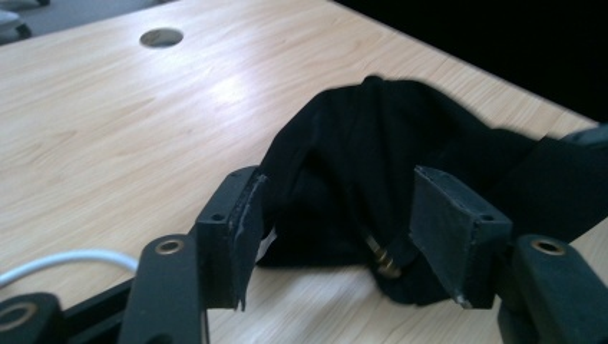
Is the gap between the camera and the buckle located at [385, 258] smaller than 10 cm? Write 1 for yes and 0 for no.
0
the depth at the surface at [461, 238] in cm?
7.4 cm
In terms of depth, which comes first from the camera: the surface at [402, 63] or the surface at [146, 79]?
the surface at [146, 79]
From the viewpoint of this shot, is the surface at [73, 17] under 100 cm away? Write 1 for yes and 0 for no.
0
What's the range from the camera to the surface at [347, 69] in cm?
35.0 cm
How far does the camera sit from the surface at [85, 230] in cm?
20.6 cm
